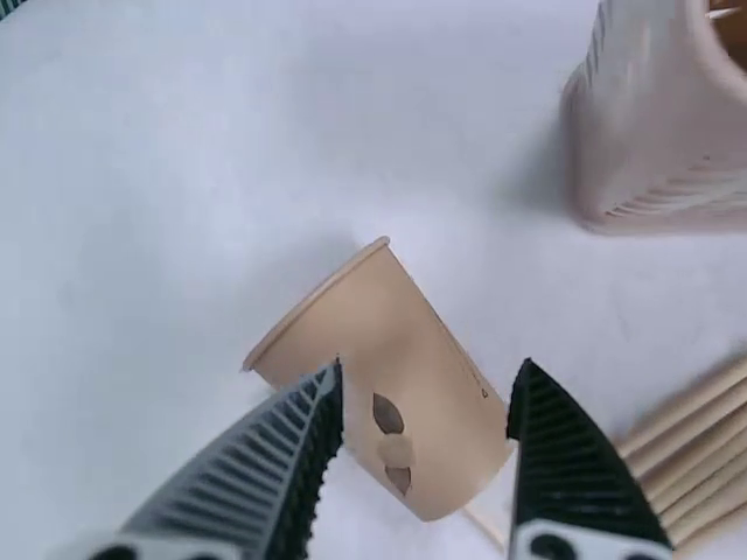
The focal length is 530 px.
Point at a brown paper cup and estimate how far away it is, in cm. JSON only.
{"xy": [424, 414], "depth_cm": 17.5}
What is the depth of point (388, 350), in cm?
17.4
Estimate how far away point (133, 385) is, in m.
0.276
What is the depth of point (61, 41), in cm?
28.9
